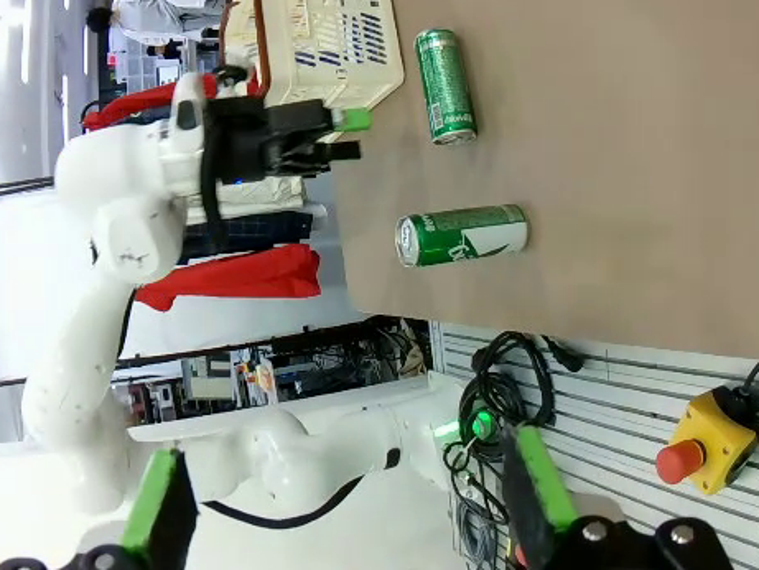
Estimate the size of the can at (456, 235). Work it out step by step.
Real size ≈ 14.0 cm
Edge pixels: (395, 243), (528, 226)
Size in pixels = sqrt((528 - 395)^2 + (243 - 226)^2) = 134 px
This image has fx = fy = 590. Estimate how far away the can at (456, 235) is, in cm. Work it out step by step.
Distance from the camera = focal length * real size / size in pixels = 590 * 14.0 / 134 = 61.6 cm
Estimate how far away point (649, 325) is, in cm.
45.1
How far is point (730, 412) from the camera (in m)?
0.48
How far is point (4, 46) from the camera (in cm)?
413.8
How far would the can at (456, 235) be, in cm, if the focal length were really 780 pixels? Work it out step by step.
Distance from the camera = focal length * real size / size in pixels = 780 * 14.0 / 134 = 81.5 cm
